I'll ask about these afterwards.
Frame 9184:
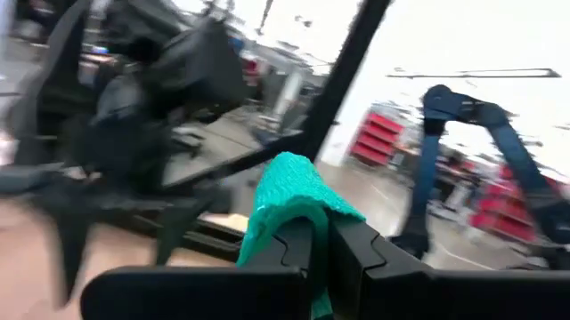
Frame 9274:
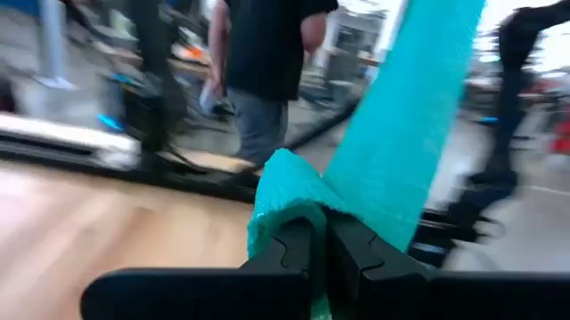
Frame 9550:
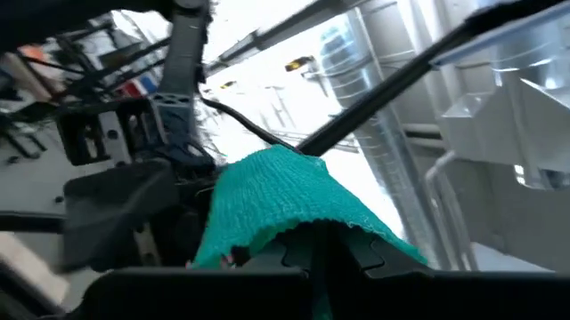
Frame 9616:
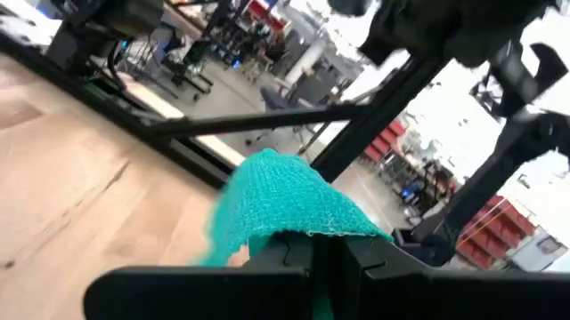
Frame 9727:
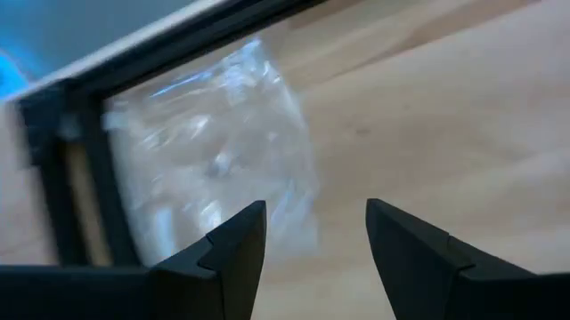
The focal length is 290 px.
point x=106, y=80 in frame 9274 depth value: 210 cm.
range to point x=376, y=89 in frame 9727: 20 cm.
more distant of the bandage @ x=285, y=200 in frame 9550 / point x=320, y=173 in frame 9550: Point x=320, y=173 in frame 9550.
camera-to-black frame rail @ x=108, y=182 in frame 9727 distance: 25 cm.
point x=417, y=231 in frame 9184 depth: 51 cm.
